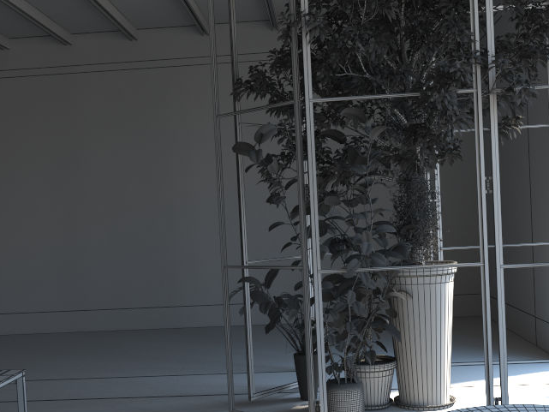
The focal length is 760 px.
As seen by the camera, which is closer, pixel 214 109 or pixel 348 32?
pixel 348 32

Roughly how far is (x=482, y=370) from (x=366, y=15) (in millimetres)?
3428

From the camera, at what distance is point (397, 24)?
5761 millimetres

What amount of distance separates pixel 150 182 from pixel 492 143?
685 centimetres

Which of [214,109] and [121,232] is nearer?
[214,109]

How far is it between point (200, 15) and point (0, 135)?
3.49 m

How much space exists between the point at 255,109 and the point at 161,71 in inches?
238

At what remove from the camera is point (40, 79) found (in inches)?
437

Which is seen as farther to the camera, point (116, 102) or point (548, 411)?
point (116, 102)

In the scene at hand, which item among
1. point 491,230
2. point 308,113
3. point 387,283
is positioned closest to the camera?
point 308,113

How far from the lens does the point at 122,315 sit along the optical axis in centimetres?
1097

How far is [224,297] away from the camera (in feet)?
18.2

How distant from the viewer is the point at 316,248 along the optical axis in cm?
498

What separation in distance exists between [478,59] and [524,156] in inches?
150

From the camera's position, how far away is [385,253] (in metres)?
5.41

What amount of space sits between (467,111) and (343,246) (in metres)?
1.83

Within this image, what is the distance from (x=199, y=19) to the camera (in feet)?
33.1

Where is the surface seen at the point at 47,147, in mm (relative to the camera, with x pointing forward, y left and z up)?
(11079, 3309, 846)

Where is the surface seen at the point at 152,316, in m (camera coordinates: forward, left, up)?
(10.94, 1.78, -1.61)

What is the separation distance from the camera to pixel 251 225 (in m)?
10.9

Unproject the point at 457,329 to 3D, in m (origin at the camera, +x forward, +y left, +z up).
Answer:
(9.55, -2.31, -1.56)

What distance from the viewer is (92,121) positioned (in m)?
11.0

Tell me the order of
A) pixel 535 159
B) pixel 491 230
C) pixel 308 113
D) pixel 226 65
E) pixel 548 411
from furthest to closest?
pixel 226 65, pixel 491 230, pixel 535 159, pixel 308 113, pixel 548 411
